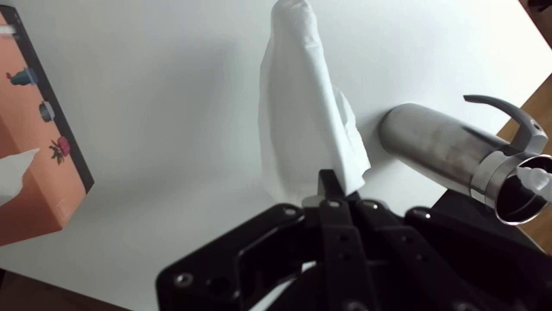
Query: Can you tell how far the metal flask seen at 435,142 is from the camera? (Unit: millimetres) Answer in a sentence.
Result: The distance between the lens and the metal flask seen at 435,142 is 425 millimetres.
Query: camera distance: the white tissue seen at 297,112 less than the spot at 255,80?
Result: yes
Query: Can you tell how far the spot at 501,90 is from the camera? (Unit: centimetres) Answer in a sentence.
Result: The spot at 501,90 has a depth from the camera of 57 centimetres.
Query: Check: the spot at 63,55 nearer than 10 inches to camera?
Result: no
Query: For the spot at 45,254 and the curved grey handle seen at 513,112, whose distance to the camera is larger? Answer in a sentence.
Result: Looking at the spot at 45,254 and the curved grey handle seen at 513,112, the one further back is the spot at 45,254.
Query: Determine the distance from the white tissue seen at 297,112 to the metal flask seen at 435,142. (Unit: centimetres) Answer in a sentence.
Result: Taking depth into account, the white tissue seen at 297,112 and the metal flask seen at 435,142 are 32 centimetres apart.
